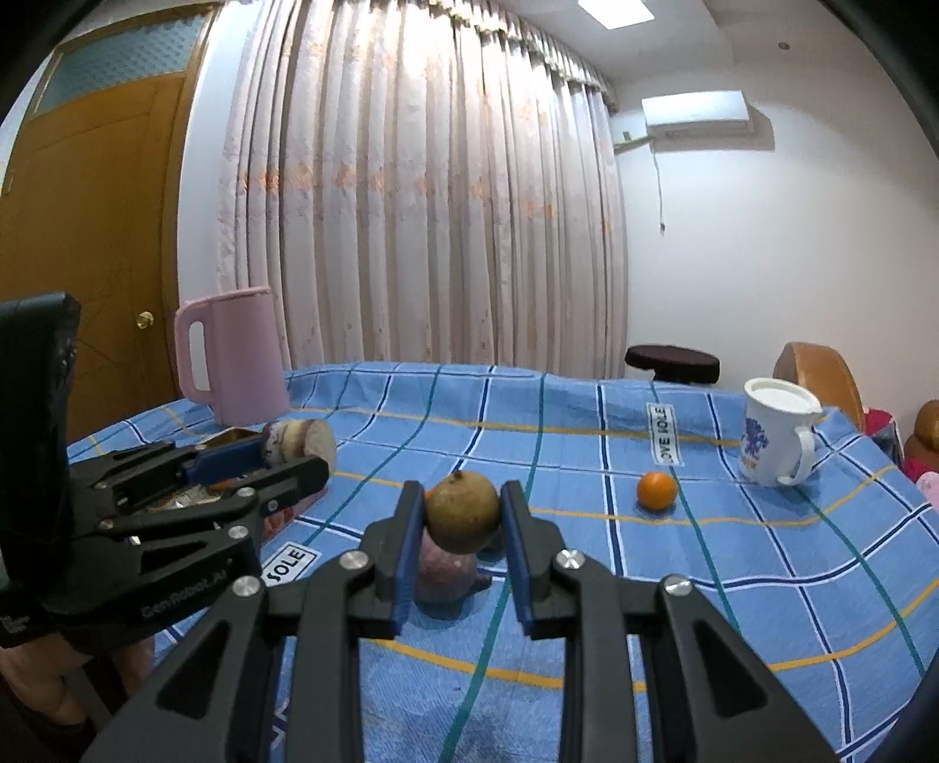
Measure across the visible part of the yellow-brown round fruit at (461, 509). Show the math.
Real span ≈ 2.8 cm
Endpoints: (461, 470), (463, 554)
Apparent span = sqrt((463 - 461)^2 + (554 - 470)^2) = 84 px
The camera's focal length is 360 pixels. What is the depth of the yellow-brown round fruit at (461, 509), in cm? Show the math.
Distance = focal length * real span / apparent span = 360 * 2.8 / 84 = 12.0 cm
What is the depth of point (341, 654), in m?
0.05
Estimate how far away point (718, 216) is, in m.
1.71
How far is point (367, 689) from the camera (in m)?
0.13
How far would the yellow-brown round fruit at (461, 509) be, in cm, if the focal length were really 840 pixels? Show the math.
Distance = focal length * real span / apparent span = 840 * 2.8 / 84 = 28.0 cm
